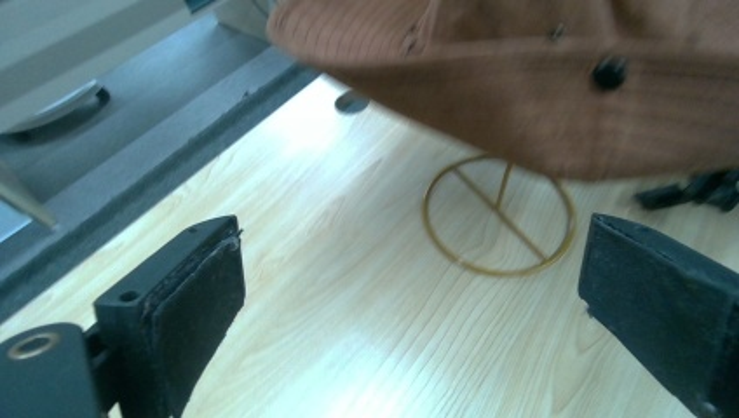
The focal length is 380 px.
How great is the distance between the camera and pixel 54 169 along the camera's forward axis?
1422mm

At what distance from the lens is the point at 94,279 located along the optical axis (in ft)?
1.38

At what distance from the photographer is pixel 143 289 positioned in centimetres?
6.1

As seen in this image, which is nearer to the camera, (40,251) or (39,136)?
(40,251)

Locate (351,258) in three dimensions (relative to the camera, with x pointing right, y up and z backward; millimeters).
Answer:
(-20, -52, -402)

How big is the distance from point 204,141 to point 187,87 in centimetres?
37.7

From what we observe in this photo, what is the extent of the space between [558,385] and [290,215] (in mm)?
316

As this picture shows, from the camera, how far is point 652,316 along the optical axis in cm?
7.5

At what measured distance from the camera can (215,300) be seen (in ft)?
0.26

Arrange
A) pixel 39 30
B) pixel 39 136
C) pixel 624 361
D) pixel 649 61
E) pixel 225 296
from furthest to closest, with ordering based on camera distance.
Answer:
1. pixel 39 136
2. pixel 39 30
3. pixel 624 361
4. pixel 649 61
5. pixel 225 296

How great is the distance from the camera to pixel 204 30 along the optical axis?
74.36 inches

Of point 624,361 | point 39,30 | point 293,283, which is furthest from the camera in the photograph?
point 39,30

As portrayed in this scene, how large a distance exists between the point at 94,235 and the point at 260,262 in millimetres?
1153

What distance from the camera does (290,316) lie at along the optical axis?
1.224ft

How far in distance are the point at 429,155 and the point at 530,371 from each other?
26.5 centimetres

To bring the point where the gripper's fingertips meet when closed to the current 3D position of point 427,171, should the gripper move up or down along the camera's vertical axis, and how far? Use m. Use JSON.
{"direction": "up", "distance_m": 0.053}

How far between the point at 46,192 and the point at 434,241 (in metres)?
1.56

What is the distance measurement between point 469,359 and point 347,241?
6.72 inches

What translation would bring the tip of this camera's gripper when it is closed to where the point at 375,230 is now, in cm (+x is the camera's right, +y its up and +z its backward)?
(-0.3, -1.6, -30.6)

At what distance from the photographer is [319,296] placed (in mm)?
381

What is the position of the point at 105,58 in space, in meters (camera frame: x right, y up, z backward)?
(-0.830, 0.475, -1.177)

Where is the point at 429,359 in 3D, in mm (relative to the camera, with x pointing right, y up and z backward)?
(53, -134, -336)

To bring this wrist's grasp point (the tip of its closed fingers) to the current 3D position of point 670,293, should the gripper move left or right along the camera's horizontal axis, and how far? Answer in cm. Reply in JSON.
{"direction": "right", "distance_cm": 4.7}

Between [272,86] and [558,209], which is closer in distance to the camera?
[558,209]

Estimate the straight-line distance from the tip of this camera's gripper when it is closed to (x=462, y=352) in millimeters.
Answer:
264

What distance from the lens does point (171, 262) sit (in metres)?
0.07

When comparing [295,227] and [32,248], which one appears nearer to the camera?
[295,227]
